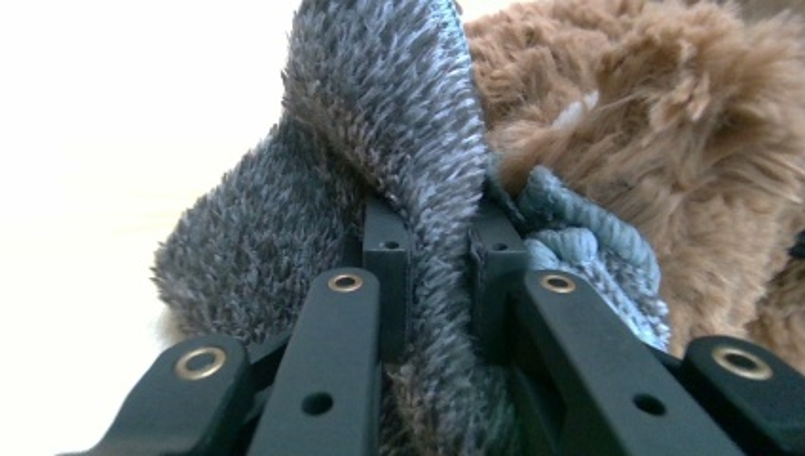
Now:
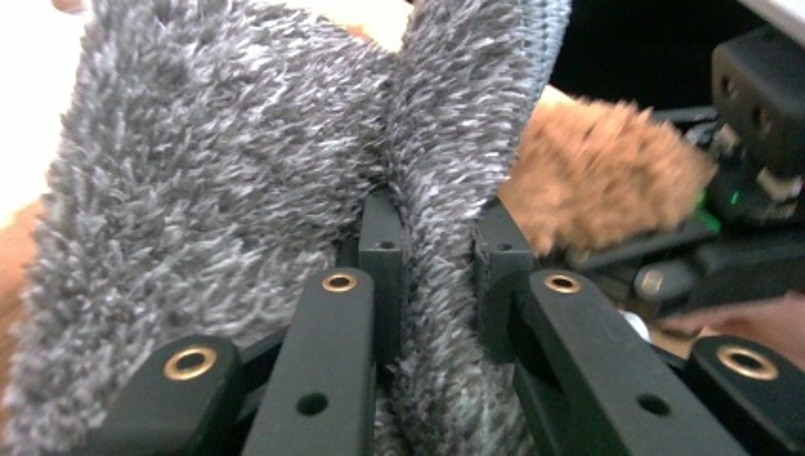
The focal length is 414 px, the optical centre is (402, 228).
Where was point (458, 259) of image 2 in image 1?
moved
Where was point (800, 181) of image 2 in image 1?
out of view
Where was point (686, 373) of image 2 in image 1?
on the gripper
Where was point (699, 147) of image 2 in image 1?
out of view
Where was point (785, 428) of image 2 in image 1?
on the gripper
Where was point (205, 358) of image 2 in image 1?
on the gripper
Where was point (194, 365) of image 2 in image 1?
on the gripper
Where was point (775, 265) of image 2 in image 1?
out of view
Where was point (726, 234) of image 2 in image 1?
out of view
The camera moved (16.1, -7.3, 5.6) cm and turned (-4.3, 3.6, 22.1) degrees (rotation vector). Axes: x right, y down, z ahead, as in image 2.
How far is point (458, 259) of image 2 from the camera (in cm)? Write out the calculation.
Match in image 1: it moved, so can't triangulate
Depth by eye ≈ 9.3 cm
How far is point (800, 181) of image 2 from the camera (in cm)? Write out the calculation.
Match in image 1: out of view, so can't triangulate
Depth by eye ≈ 13.3 cm
